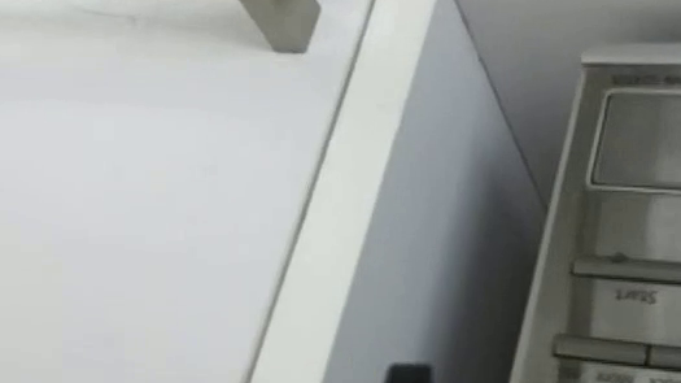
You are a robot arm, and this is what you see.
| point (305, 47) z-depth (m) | 0.294 |
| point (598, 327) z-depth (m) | 0.225 |
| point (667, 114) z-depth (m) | 0.248 |
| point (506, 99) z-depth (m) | 0.333 |
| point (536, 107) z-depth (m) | 0.331 |
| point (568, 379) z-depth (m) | 0.222 |
